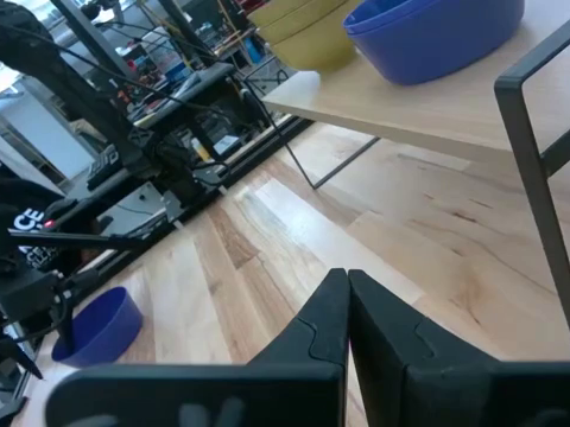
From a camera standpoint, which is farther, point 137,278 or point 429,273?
point 137,278

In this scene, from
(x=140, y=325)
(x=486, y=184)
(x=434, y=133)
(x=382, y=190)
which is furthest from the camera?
(x=140, y=325)

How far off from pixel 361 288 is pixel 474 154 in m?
0.115

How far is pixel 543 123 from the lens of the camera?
0.487 feet

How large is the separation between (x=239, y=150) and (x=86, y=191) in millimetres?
649

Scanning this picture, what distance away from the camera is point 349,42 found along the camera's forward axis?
0.375 m

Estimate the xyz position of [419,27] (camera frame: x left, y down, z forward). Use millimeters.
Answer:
(-77, -106, 215)

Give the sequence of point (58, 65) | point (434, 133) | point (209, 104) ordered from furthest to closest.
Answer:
point (209, 104)
point (58, 65)
point (434, 133)

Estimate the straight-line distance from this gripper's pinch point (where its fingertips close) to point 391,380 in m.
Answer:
0.043

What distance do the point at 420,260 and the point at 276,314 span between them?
0.504 feet

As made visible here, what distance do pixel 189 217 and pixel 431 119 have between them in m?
0.622

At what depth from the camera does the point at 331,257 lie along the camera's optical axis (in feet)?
1.356

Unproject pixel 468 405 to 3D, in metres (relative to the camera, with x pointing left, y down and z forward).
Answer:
(-0.020, 0.021, 0.040)

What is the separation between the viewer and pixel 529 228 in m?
0.294

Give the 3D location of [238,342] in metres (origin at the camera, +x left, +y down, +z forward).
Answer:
(0.047, 0.130, 0.393)

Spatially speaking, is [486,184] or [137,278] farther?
[137,278]

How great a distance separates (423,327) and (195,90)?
123.1cm

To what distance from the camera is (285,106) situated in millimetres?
406

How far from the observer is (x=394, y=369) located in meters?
0.064

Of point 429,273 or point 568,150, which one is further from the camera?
point 429,273

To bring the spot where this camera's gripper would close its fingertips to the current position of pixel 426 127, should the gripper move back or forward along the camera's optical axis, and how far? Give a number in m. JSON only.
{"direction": "forward", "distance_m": 0.093}

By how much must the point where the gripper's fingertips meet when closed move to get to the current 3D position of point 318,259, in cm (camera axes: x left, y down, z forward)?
(-2.0, 3.1, 31.6)

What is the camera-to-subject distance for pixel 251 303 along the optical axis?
0.433m

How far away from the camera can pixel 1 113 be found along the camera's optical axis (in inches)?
148.46

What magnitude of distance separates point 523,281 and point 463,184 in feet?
0.462

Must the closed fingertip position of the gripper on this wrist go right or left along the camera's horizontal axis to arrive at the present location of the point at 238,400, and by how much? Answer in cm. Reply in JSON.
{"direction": "left", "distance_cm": 2.2}

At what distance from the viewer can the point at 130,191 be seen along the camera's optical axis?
121.9cm
